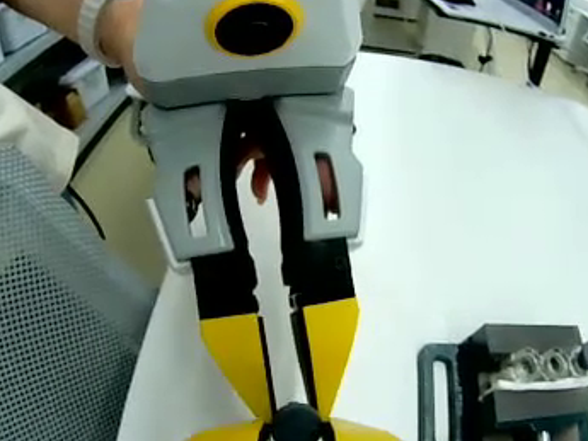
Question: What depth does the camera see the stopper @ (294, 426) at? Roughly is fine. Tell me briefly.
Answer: I'd estimate 11 cm.

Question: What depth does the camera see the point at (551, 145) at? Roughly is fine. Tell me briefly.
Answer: I'd estimate 40 cm.

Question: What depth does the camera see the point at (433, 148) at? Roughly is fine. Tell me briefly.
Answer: I'd estimate 37 cm.

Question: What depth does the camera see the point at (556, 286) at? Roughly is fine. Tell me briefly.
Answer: I'd estimate 25 cm.

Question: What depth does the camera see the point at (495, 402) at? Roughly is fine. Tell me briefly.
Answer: I'd estimate 15 cm.

